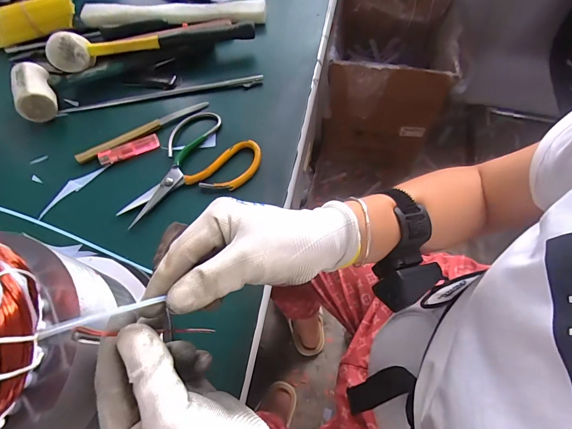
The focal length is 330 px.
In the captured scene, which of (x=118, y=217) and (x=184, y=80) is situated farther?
(x=184, y=80)

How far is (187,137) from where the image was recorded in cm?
45.6

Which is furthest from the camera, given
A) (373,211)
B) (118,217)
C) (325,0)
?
(325,0)

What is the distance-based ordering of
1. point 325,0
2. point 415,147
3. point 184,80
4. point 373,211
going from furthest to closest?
1. point 415,147
2. point 325,0
3. point 184,80
4. point 373,211

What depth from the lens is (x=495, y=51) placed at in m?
1.189

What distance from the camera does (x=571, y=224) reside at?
0.207 metres

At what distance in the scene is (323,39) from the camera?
539mm

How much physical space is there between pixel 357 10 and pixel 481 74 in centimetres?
55.3

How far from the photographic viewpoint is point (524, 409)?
0.199m

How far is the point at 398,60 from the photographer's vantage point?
132.0cm

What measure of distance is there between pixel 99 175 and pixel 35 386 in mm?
297

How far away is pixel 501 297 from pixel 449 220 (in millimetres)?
98

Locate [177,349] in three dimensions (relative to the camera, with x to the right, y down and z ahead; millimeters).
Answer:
(-75, 93, 229)

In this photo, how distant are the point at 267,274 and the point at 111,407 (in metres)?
0.120

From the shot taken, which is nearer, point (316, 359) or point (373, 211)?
point (373, 211)

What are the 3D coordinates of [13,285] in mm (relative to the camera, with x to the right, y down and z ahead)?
(-149, 39, 182)

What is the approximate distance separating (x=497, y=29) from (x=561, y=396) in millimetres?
1281

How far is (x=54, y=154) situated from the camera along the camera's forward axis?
45.7cm

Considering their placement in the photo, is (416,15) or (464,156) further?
(464,156)

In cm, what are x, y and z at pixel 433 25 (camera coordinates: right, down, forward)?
(50.6, -65.2, 115.0)

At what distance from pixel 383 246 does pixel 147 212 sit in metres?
0.284

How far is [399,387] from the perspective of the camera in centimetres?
34.3

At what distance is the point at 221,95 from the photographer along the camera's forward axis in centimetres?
48.4
